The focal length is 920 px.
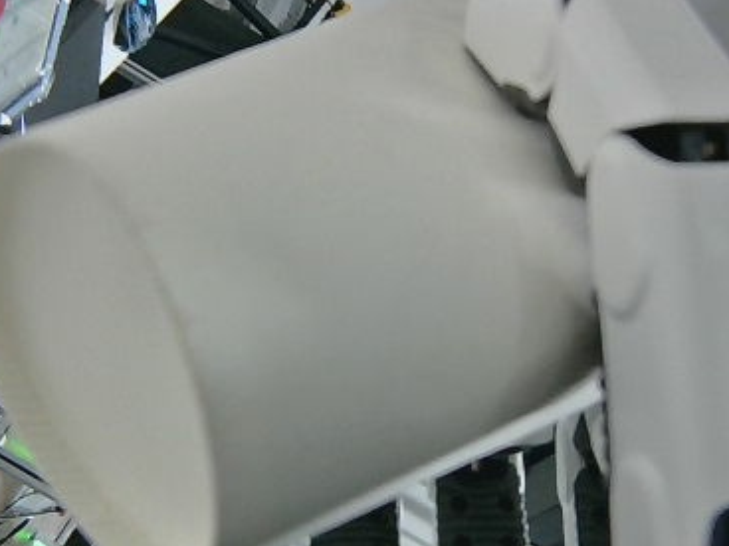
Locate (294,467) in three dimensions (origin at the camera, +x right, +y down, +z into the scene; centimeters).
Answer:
(-0.7, 1.9, 9.1)

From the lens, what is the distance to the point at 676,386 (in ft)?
0.250

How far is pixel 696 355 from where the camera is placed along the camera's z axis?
0.249 feet

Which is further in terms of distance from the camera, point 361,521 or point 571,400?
point 361,521

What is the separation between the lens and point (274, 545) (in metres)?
0.097

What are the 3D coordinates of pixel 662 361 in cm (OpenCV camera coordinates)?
(2.5, 0.8, 7.8)

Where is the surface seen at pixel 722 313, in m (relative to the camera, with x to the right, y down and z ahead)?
(0.030, 0.003, 0.077)

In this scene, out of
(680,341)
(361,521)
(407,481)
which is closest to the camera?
(680,341)

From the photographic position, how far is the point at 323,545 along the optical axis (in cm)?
12.8

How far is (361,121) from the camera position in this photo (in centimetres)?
9.9

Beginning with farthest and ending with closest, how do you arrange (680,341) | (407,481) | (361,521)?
(361,521) > (407,481) > (680,341)

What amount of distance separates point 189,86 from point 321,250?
0.027 m

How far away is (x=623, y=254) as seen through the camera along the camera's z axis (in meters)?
0.083

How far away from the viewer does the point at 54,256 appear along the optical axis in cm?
10.1

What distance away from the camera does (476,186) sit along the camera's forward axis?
0.317 ft

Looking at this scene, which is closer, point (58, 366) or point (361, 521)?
point (58, 366)

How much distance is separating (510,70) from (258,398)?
0.047 metres

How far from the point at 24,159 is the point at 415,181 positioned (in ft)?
0.134

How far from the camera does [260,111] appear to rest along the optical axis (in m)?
0.099

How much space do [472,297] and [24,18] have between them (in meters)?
0.872

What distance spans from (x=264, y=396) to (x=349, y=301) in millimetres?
12

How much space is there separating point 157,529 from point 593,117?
0.209 ft
